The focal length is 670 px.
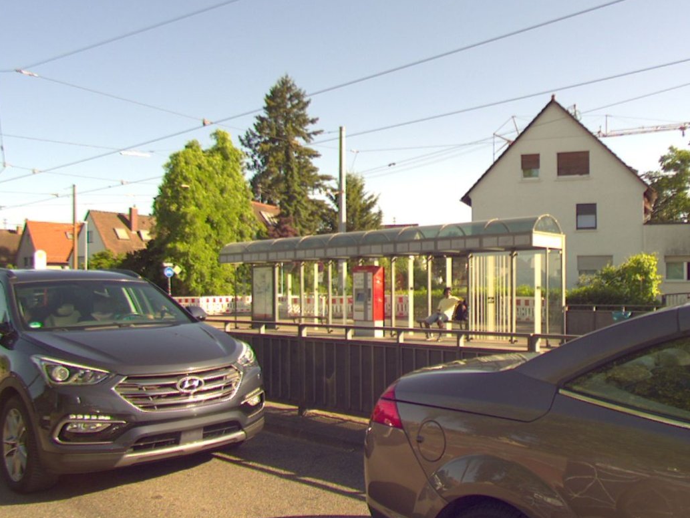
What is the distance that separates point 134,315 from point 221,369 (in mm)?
2324

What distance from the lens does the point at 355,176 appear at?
6549cm

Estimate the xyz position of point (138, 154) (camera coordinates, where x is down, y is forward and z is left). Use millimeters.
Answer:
(-5577, 38619, 11231)

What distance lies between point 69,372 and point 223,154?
4743cm

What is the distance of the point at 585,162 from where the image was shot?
34.8m

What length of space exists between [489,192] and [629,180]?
24.6 ft

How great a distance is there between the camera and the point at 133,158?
125 feet

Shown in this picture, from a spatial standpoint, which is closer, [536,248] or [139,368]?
[139,368]

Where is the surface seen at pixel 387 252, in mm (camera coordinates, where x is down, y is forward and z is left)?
(-159, 17441, -1123)

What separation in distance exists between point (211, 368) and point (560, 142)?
3321 cm

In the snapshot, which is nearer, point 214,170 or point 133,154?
point 133,154

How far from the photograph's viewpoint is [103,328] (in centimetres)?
585

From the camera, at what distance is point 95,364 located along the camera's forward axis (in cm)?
497

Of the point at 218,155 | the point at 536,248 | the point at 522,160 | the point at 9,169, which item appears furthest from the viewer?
the point at 218,155

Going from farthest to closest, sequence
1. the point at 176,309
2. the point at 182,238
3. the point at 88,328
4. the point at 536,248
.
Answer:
the point at 182,238
the point at 536,248
the point at 176,309
the point at 88,328

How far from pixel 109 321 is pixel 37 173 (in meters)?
17.6

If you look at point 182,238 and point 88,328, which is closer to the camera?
point 88,328

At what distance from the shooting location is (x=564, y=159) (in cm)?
3519

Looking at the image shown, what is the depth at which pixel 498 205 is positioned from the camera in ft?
120

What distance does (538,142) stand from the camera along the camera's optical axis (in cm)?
3571

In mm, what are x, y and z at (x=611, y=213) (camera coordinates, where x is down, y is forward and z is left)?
(-2359, 34035, -14149)

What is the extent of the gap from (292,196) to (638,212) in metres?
30.7

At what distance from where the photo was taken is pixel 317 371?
6.92 meters
